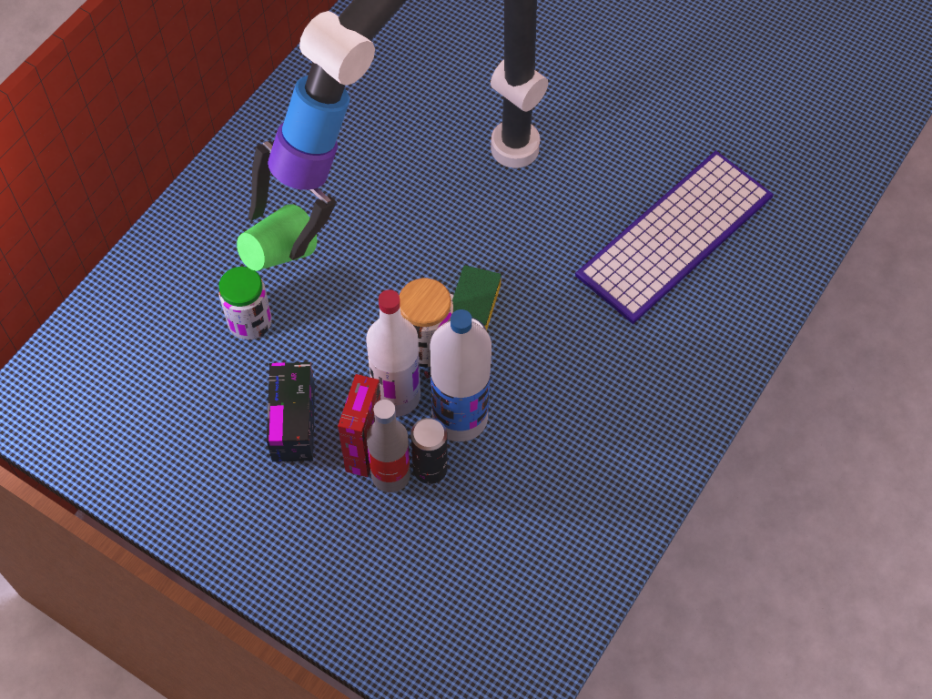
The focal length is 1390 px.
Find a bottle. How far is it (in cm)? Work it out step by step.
Pixel: (388, 449)
Edge pixels: (368, 447), (408, 444)
Size in the image = √((408 - 368)² + (447 - 444)²) = 40 px
Real size ≈ 5.8 cm
Distance from the camera = focal length × real size / size in the image = 1390 × 5.8 / 40 = 201.6 cm
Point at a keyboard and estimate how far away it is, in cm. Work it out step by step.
Pixel: (673, 237)
Edge pixels: (650, 208), (699, 263)
Size in the image = √((699 - 650)² + (263 - 208)²) = 74 px
Real size ≈ 13.0 cm
Distance from the camera = focal length × real size / size in the image = 1390 × 13.0 / 74 = 244.2 cm
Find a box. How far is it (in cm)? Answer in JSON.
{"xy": [358, 423], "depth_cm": 199.1}
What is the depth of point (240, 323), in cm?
219.2
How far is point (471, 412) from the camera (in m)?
2.078
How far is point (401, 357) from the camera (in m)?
2.018
